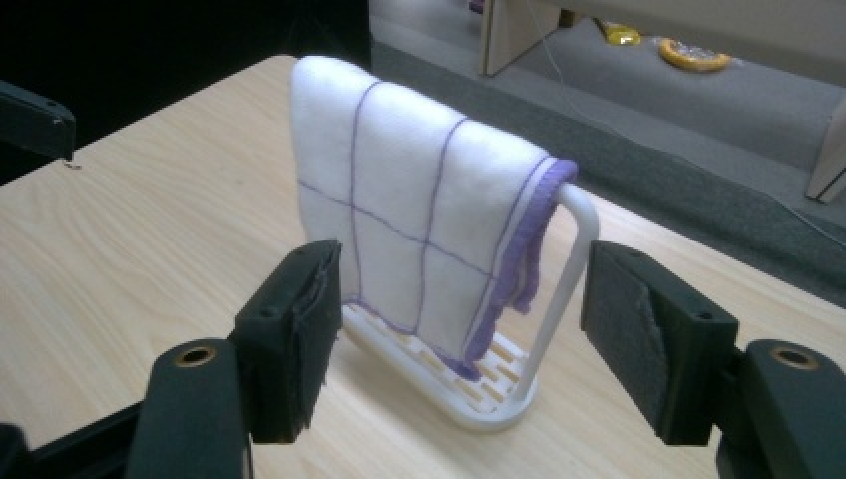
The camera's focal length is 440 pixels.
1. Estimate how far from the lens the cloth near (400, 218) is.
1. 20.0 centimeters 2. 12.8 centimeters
1. 20.0 centimeters
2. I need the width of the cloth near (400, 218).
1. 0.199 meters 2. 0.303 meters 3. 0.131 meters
3. 0.131 meters
